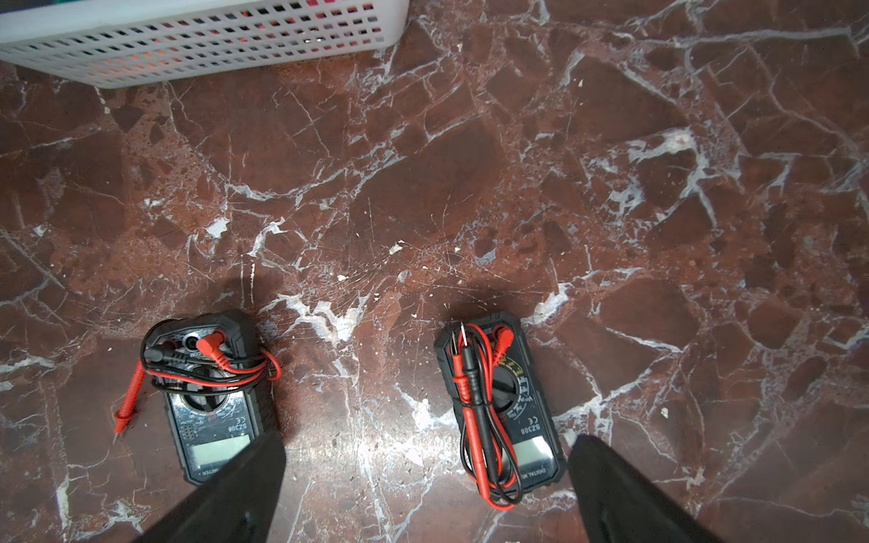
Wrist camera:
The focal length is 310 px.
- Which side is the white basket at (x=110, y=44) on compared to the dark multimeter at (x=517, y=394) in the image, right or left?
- Left
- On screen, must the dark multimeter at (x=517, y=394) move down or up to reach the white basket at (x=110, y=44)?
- Up
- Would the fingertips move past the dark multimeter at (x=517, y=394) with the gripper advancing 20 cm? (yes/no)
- Yes
